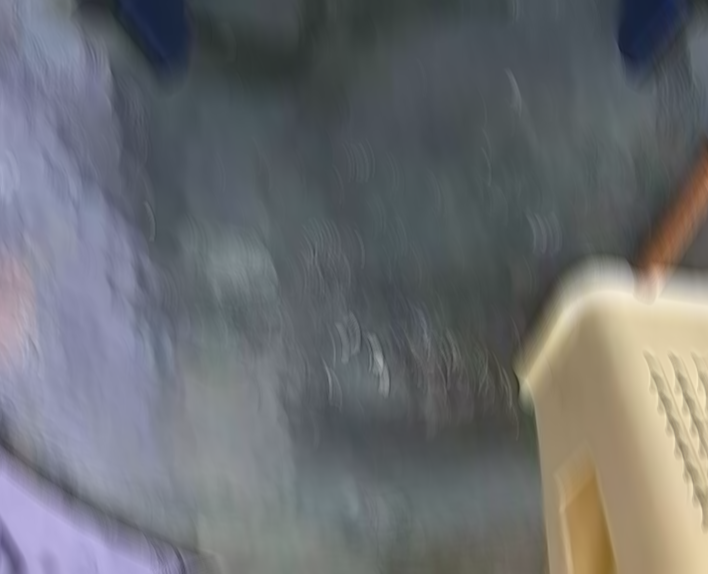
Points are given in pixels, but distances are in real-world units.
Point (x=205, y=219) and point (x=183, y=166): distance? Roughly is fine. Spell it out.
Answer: Two centimetres.
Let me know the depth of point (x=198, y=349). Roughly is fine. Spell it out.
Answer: Nineteen centimetres.
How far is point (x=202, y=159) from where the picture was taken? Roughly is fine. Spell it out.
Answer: Fourteen centimetres.
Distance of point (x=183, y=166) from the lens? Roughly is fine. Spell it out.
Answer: Fourteen centimetres.
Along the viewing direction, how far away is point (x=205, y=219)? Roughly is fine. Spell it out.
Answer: Fifteen centimetres.
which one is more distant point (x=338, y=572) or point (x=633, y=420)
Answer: Point (x=338, y=572).
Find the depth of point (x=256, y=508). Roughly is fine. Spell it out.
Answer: Thirty centimetres.
